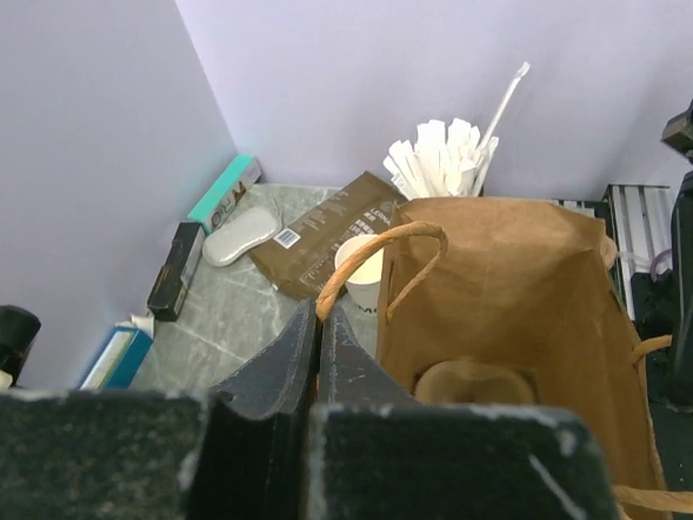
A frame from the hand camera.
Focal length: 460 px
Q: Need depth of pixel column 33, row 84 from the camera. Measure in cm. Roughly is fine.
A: Approximately 54 centimetres
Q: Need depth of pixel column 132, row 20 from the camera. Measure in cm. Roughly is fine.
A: Approximately 66 centimetres
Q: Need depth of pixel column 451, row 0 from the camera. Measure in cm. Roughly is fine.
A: Approximately 63 centimetres
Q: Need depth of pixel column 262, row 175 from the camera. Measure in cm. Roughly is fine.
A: Approximately 100 centimetres
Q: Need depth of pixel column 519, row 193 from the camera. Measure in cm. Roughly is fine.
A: Approximately 87 centimetres
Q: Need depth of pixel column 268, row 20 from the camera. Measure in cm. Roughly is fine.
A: Approximately 72 centimetres
